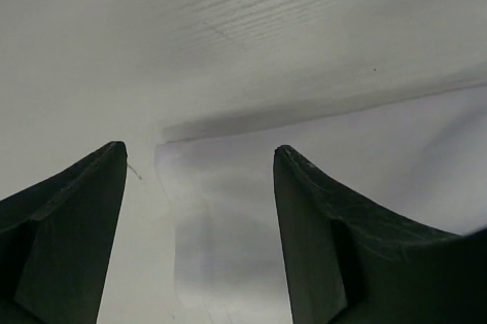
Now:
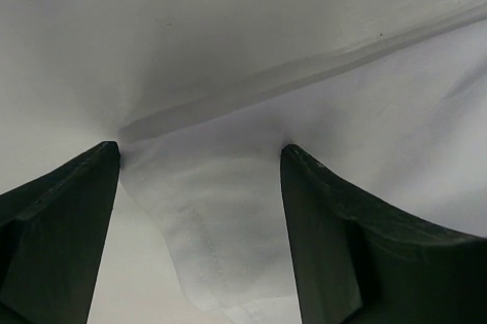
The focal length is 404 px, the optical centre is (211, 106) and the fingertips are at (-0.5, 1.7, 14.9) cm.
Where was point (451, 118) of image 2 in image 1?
[428, 166]
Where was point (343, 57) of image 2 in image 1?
[339, 105]
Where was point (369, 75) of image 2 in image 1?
[358, 120]
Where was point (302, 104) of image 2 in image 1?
[302, 133]
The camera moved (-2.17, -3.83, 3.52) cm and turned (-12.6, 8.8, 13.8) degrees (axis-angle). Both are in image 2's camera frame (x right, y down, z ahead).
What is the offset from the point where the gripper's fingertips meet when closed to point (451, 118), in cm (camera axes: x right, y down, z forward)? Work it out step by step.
Same point in image 1: (428, 166)
Lens distortion: small
With the camera's turn undone = (428, 166) rotated by (12.6, -8.8, -13.8) degrees = (352, 33)
Shift in x = 352 - 451 = -99 px
Pixels from centre = 352 - 211 = 141 px
Depth = (focal length * move right - pixels from centre * move ahead) / shift = (404 * (-2.17) - 141 * 3.52) / (-99) = (-876.68 - 496.32) / (-99) = -1373 / (-99) = 13.9 cm
Right of the camera = (x - centre x) * depth / focal length = (451 - 211) * 13.9 / 404 = 8.3 cm
Down from the camera = (y - centre y) * depth / focal length = (118 - 106) * 13.9 / 404 = 0.4 cm
From the fingertips = (right, down, depth) - fingertips = (8.3, 0.4, 13.9) - (-0.5, 1.7, 14.9) = (8.8, -1.3, -1.0) cm
Between the fingers? no
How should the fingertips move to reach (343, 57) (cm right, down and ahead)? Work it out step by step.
Same point in image 1: (339, 105)
Lens distortion: small
With the camera's turn undone = (339, 105) rotated by (12.6, -8.8, -13.8) degrees = (262, -6)
Shift in x = 262 - 343 = -81 px
Pixels from centre = 262 - 211 = 51 px
Depth = (focal length * move right - pixels from centre * move ahead) / shift = (404 * (-2.17) - 51 * 3.52) / (-81) = (-876.68 - 179.52) / (-81) = -1056.2 / (-81) = 13.0 cm
Right of the camera = (x - centre x) * depth / focal length = (343 - 211) * 13.0 / 404 = 4.2 cm
Down from the camera = (y - centre y) * depth / focal length = (57 - 106) * 13.0 / 404 = -1.6 cm
From the fingertips = (right, down, depth) - fingertips = (4.2, -1.6, 13.0) - (-0.5, 1.7, 14.9) = (4.7, -3.3, -1.9) cm
Between the fingers? no
